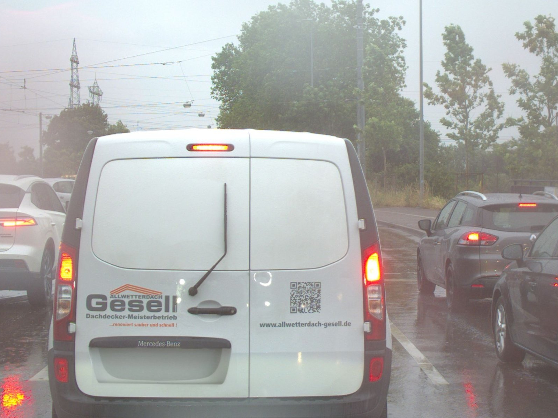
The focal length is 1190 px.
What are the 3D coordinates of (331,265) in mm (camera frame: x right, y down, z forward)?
(255, 274, 5800)

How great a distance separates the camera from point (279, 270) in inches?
228

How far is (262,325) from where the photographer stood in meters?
5.76

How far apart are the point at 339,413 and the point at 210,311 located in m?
0.78

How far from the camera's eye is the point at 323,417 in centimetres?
572

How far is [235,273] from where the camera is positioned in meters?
5.77

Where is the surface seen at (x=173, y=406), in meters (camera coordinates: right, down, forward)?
(-0.51, 0.94, 5.75)

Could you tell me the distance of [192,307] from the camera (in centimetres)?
577

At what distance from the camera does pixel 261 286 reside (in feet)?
18.9

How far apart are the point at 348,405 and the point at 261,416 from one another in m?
0.44

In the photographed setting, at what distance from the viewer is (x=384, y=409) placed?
18.8 feet

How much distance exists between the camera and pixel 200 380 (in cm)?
572

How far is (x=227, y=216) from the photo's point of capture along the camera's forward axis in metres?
5.79

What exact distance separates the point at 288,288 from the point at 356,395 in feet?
2.02

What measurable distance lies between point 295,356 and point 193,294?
0.57 m

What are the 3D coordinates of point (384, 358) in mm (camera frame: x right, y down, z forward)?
(509, 718, 5779)

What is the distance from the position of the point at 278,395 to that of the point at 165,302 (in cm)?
70

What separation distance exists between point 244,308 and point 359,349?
59 centimetres
